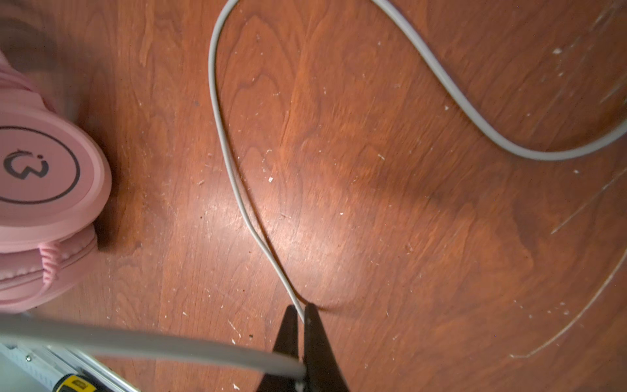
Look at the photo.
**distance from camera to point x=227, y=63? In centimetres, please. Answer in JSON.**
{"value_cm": 14.7}

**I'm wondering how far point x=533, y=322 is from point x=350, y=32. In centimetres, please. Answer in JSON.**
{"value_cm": 19.4}

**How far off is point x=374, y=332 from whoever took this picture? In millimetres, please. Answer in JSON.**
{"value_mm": 165}

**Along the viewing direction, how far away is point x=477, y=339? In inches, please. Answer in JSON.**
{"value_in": 5.7}

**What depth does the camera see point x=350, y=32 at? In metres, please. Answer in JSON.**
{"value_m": 0.123}

